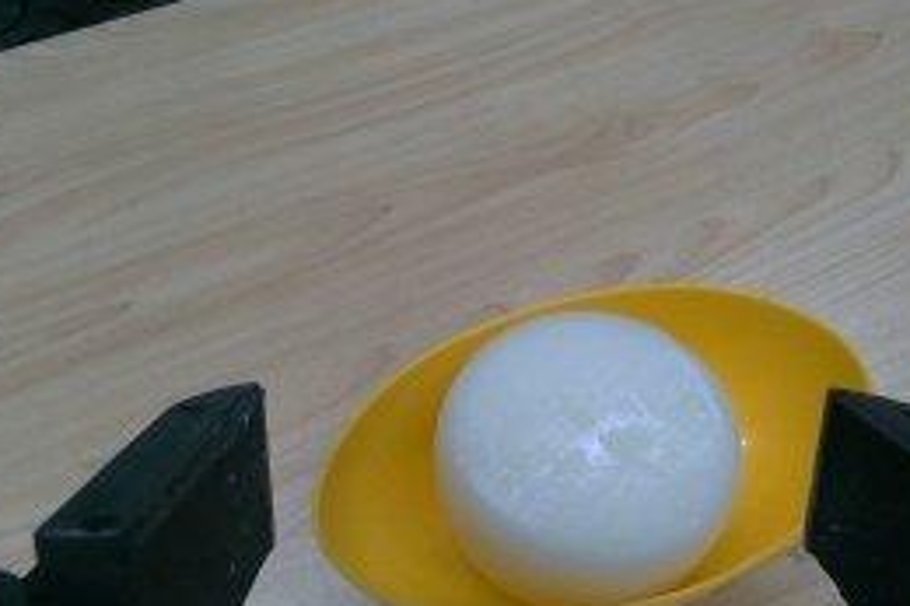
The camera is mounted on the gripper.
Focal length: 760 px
the ball @ (586, 432) - width ... 0.064m
depth at the ball @ (586, 432) ... 0.156m
